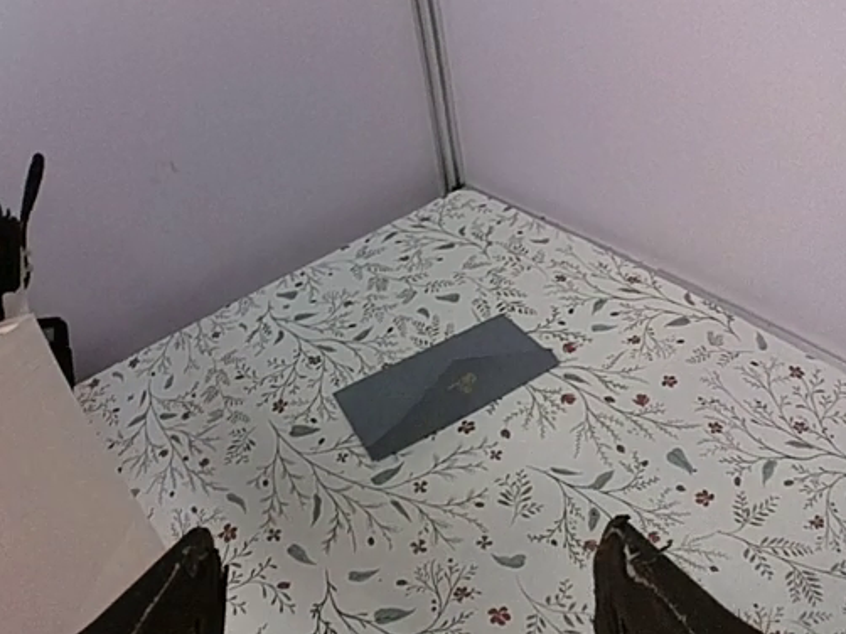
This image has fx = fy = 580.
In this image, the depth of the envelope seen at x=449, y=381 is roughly 59.6cm.
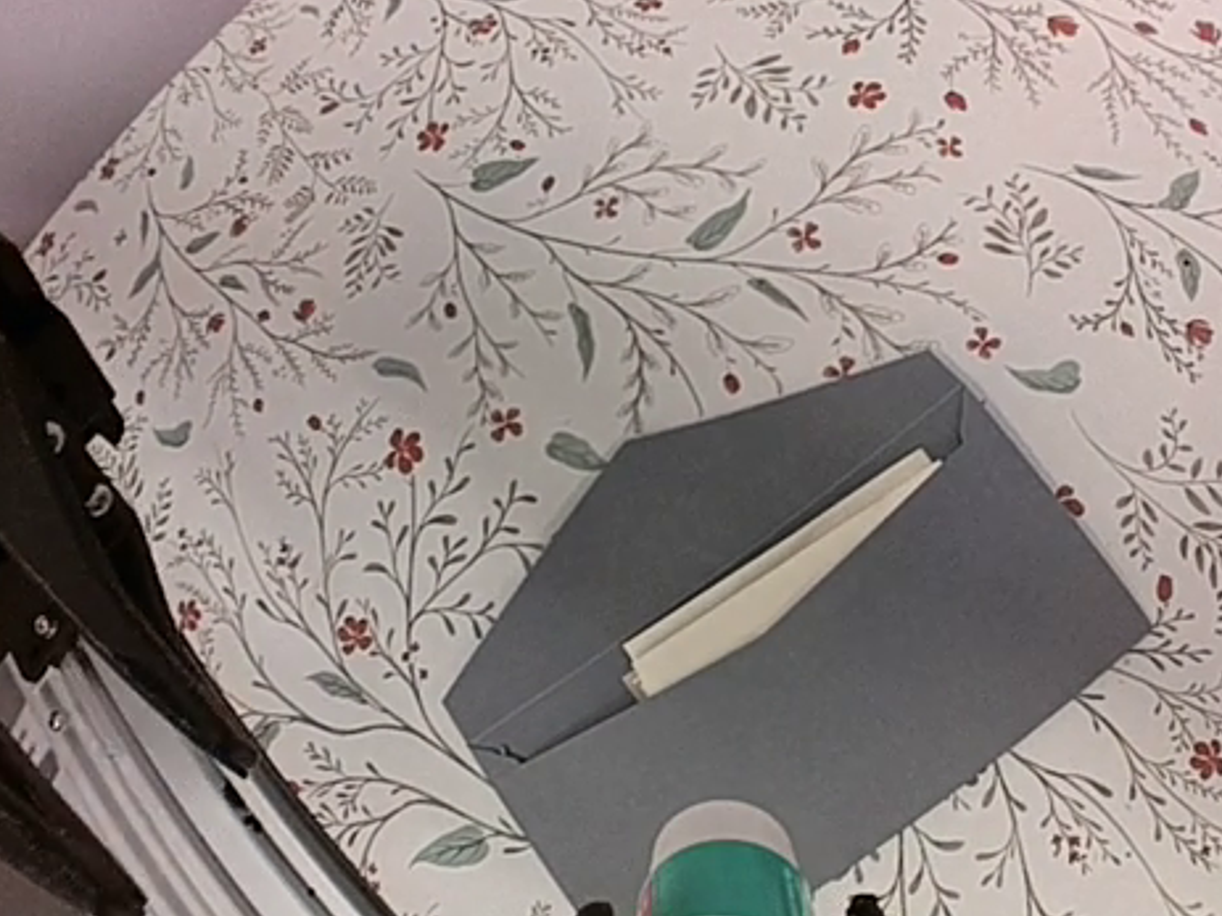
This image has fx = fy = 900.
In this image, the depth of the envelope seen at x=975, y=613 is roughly 29.6cm.
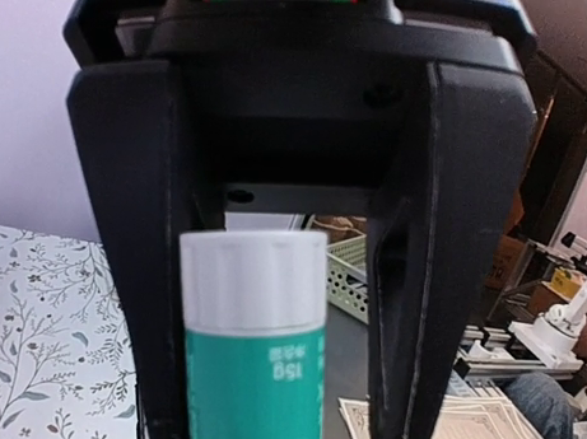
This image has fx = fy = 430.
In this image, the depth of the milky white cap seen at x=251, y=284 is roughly 5.9cm.
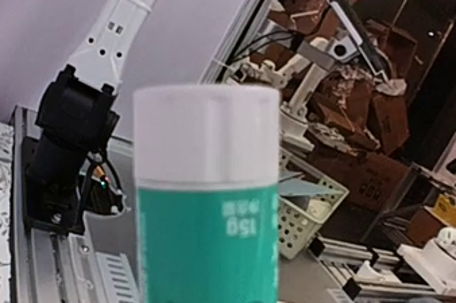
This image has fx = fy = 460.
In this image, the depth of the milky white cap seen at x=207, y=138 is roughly 5.9cm.
